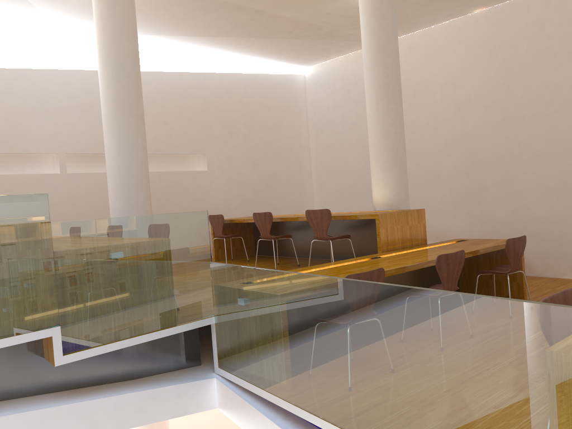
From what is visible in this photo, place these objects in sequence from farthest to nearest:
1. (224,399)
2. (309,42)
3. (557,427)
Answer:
1. (309,42)
2. (224,399)
3. (557,427)

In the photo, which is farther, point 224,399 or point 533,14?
point 533,14

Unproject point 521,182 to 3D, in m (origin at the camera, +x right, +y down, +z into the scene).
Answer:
(2.98, -0.41, 6.27)

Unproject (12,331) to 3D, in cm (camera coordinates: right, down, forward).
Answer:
(-149, 63, 269)

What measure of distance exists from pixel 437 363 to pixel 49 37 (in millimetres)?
6541

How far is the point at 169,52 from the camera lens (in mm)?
7594

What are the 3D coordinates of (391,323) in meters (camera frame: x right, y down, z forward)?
(0.46, 0.47, 2.16)

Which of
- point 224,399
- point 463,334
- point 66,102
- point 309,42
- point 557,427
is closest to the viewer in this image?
point 557,427

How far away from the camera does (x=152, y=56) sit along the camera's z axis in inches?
292

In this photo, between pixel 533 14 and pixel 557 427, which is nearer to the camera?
pixel 557 427

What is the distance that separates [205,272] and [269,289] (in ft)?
2.54

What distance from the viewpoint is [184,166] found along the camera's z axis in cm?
781

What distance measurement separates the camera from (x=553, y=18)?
5.83 metres

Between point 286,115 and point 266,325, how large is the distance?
636 cm

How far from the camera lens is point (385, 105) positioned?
18.8 ft

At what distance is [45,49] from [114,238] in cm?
458

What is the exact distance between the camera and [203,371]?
12.0ft

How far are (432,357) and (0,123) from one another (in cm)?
594

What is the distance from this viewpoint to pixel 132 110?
16.7 ft

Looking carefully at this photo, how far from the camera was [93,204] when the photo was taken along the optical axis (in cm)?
668

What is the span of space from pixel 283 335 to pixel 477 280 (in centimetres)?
251

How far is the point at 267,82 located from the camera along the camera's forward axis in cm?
863

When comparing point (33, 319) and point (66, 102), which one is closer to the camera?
point (33, 319)
